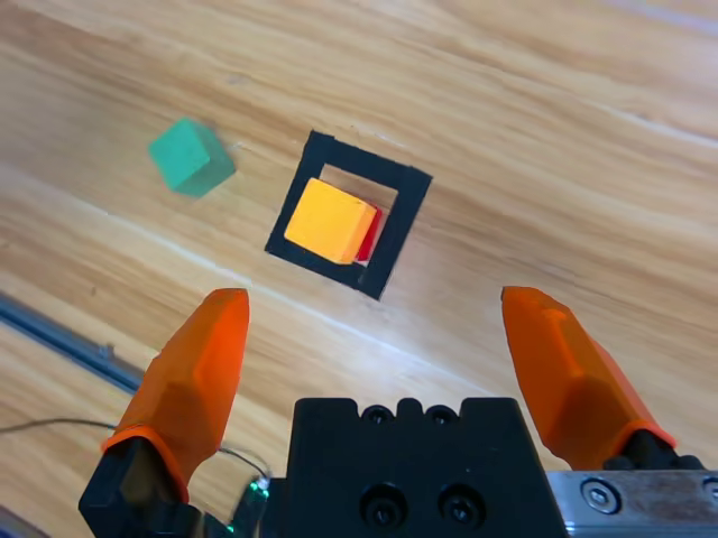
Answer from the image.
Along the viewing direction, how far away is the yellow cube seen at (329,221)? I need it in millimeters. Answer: 263 mm
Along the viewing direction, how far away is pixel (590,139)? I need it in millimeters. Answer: 305 mm
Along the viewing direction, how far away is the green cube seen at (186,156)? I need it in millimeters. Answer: 324 mm
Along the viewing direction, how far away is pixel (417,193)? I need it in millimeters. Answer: 331 mm
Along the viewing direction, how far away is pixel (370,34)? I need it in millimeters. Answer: 334 mm
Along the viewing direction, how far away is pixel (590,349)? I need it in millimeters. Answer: 106 mm
